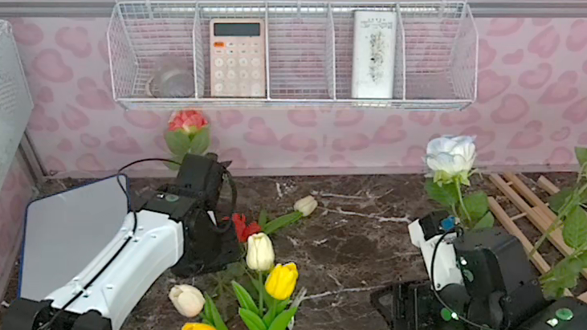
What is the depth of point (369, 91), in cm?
95.5
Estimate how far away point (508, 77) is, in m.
1.111
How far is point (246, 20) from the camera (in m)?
0.957
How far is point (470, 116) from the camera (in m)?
1.179
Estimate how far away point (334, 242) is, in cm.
112.5
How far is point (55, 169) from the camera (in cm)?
126.7
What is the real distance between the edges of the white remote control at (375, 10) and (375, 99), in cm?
13.5
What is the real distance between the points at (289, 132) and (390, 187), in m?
0.231
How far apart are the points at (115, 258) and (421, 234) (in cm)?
36.2
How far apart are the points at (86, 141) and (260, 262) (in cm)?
65.0
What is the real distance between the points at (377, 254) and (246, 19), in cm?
47.0
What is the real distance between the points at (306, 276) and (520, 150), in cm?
52.6
